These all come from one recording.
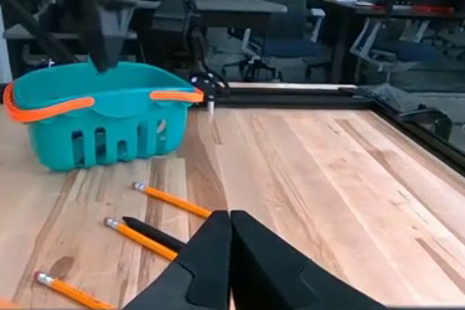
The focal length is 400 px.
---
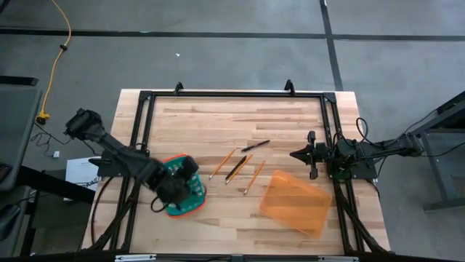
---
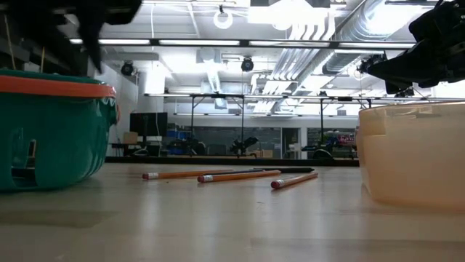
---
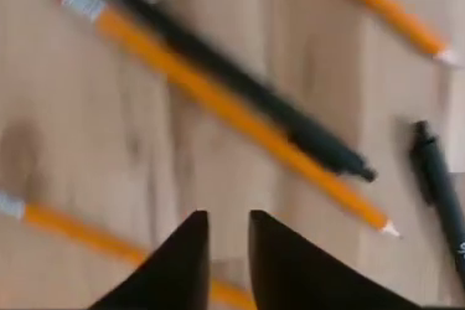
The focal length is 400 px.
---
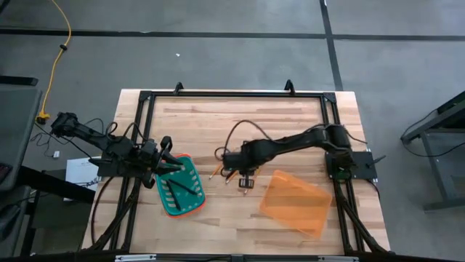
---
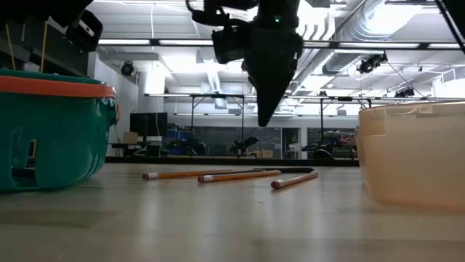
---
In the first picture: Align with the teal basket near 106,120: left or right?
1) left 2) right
1)
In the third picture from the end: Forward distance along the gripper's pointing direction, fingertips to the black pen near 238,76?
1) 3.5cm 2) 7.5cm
2)
